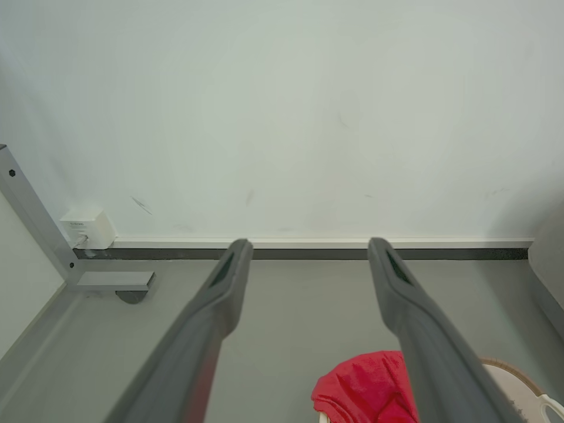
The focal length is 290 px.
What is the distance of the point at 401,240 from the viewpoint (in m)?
0.717

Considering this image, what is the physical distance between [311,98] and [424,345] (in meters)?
0.547

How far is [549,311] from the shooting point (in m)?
0.517

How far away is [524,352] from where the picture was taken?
20.40 inches

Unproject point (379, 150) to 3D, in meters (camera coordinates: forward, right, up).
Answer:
(0.594, 0.206, 0.130)

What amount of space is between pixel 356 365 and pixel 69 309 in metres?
0.685

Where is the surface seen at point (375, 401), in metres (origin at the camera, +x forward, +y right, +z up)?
(0.395, 0.136, -0.280)

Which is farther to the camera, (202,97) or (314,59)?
(202,97)

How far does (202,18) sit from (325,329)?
2.073 ft

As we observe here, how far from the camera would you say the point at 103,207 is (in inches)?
29.10

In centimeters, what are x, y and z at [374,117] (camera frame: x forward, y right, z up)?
(55.9, 18.3, 18.5)

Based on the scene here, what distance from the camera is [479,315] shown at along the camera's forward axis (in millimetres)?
596

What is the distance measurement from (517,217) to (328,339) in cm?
55.2

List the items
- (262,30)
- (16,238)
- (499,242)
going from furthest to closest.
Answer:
(499,242) → (16,238) → (262,30)

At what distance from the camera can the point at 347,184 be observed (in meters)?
0.646

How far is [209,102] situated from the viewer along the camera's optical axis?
1.881 ft

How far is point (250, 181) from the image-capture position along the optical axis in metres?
0.663

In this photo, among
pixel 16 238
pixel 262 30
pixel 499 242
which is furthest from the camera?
pixel 499 242

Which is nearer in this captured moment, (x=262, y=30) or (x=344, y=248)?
(x=262, y=30)

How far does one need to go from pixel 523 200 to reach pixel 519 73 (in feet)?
0.977

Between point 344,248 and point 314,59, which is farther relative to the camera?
point 344,248

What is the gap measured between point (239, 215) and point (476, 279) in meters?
0.618

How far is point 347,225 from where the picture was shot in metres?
0.712
